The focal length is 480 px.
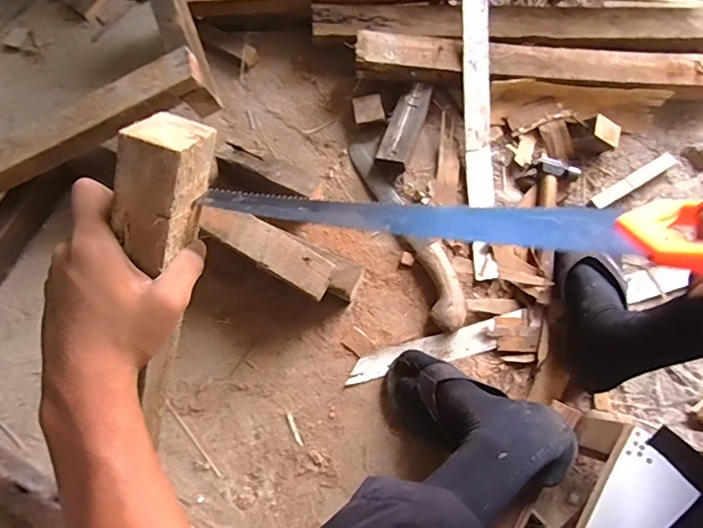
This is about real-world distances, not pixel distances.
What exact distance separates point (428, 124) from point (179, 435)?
64.1 cm

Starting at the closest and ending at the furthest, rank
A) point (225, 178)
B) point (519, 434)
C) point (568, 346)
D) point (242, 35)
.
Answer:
point (519, 434), point (568, 346), point (225, 178), point (242, 35)

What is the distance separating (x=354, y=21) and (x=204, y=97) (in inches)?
12.26

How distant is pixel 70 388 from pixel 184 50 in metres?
0.557

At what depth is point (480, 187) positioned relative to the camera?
79.4 centimetres

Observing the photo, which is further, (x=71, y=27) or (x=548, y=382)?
(x=71, y=27)

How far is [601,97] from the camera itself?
840mm

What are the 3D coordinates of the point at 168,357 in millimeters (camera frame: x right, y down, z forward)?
(-150, 76, 395)

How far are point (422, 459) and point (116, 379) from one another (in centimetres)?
50.5

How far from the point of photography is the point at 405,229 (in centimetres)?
32.6

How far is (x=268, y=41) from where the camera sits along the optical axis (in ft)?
2.884

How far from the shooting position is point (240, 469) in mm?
692

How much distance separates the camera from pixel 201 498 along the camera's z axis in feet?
2.230

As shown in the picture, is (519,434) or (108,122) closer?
(519,434)

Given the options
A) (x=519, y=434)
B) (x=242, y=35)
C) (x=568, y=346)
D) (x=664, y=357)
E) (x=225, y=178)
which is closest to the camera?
(x=519, y=434)

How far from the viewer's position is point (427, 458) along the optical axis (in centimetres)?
67.7

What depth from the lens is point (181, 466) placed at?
69.4cm

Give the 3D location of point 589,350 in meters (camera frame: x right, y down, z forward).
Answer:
(0.337, 0.122, 0.682)

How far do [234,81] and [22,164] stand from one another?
0.368 meters

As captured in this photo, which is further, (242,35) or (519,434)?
(242,35)

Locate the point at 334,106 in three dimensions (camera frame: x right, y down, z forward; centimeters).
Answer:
(-3.0, -27.6, 84.5)

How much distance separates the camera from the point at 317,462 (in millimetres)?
687

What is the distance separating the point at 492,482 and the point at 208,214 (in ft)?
1.657
